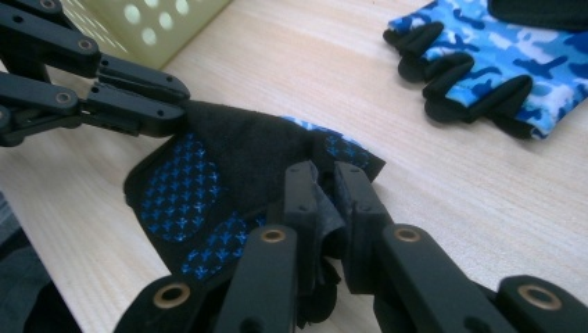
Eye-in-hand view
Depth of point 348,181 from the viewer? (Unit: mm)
85 mm.
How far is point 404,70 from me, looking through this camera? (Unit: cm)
15 cm.
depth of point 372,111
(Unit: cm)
15 cm.
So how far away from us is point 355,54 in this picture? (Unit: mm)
168 mm.
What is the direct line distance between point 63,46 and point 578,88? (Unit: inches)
8 in.
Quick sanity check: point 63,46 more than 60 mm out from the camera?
Yes.
